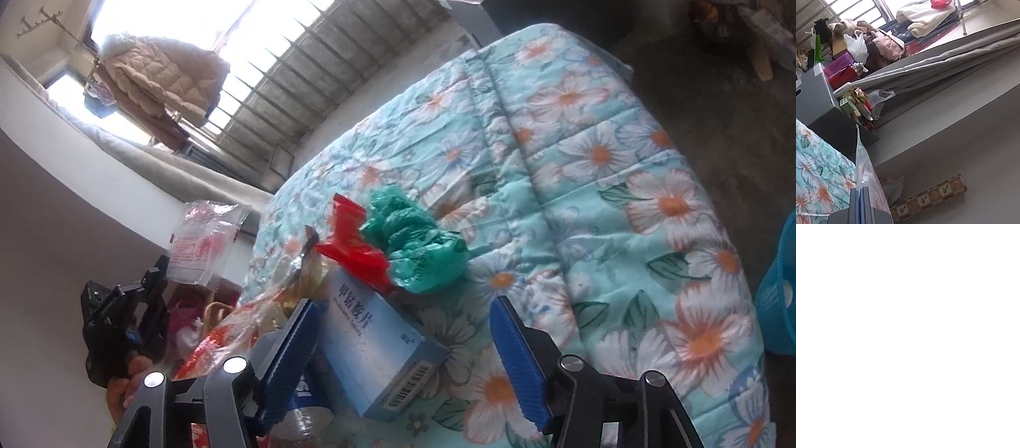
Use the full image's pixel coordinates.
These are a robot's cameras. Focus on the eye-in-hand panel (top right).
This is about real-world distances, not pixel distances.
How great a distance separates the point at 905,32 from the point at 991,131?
4.129 feet

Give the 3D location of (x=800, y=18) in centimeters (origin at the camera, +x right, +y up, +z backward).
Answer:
(-98.1, 97.8, -168.6)

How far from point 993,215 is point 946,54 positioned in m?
1.378

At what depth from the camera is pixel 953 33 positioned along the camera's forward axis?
1.953 m

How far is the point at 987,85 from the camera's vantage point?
1.478m

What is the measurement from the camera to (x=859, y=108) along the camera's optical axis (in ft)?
3.883

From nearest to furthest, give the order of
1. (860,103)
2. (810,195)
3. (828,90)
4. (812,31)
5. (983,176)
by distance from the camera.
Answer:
(810,195), (828,90), (860,103), (812,31), (983,176)

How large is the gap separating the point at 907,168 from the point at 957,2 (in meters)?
1.797

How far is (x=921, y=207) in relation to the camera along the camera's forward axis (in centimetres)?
156.2

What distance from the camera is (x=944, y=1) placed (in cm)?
183.9

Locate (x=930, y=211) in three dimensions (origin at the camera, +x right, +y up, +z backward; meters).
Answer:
(0.244, -0.884, -1.718)

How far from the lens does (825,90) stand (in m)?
0.972

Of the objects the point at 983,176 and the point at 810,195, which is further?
the point at 983,176

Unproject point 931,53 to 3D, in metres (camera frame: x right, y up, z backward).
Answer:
(0.180, 0.413, -1.408)

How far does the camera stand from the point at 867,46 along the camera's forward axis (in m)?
1.491

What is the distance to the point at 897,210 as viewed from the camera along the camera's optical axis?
62.76 inches

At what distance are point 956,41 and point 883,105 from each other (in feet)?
2.398

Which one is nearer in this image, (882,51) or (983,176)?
(882,51)

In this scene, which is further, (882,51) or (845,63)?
(882,51)

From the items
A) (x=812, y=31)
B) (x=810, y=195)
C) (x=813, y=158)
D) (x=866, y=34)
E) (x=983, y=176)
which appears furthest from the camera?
(x=983, y=176)

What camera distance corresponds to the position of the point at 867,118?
124.2cm

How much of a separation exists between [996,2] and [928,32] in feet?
5.813

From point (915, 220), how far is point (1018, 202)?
0.998 m
